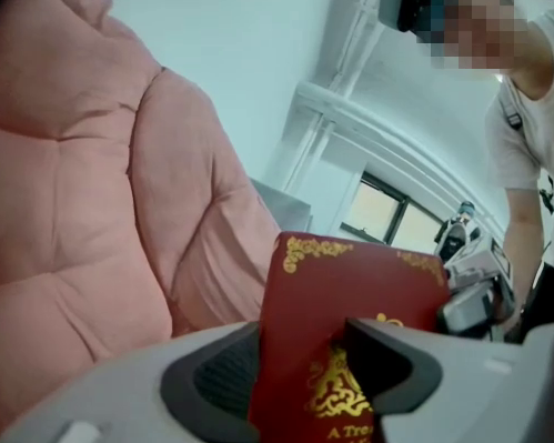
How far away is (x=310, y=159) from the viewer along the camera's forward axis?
2.083m

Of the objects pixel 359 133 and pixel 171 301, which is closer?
pixel 171 301

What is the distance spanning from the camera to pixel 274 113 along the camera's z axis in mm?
1519

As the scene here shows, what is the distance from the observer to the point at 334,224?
2.268m

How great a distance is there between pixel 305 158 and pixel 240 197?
6.637ft

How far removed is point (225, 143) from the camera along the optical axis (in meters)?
0.305

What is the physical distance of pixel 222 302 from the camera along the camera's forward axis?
20.9 centimetres

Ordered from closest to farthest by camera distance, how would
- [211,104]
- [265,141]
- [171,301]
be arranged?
1. [171,301]
2. [211,104]
3. [265,141]

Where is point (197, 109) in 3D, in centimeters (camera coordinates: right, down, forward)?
(-15.8, -22.2, 29.1)

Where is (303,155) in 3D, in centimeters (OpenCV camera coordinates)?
(32.7, -84.2, 207.3)

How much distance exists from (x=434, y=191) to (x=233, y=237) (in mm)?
3318

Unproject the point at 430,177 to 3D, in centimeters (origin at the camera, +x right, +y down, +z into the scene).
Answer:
(225.1, -74.3, 190.6)

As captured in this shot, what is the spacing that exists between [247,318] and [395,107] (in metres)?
3.165

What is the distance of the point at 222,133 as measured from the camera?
310 mm

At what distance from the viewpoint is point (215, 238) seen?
24.3 centimetres

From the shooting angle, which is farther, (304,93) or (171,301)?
(304,93)

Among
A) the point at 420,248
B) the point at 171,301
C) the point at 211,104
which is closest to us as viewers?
the point at 171,301

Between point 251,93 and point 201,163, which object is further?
point 251,93

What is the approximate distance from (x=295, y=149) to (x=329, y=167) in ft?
1.688

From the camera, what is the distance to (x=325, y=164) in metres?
2.222

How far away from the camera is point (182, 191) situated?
0.244 metres

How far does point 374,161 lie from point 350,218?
962 millimetres

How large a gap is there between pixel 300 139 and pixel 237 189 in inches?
87.26
